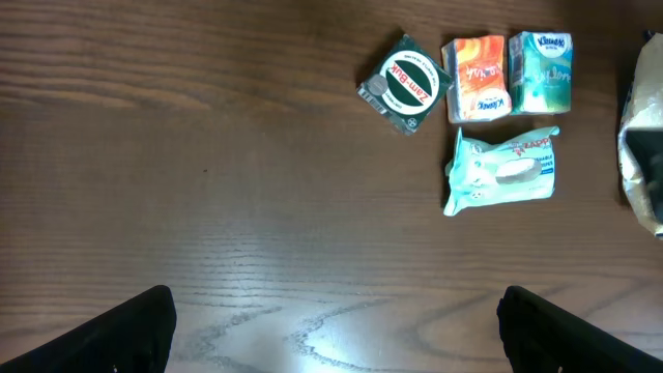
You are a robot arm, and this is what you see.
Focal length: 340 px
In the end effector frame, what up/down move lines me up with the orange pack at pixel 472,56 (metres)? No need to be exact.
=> 0.05 up
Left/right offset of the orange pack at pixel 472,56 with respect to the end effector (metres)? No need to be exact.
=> 0.12 right
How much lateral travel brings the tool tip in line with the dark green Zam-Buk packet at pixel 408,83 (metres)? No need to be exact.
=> 0.07 right
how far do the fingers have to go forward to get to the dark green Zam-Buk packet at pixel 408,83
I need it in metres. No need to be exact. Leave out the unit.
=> 0.24
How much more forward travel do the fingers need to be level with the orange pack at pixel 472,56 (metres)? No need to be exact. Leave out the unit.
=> 0.25
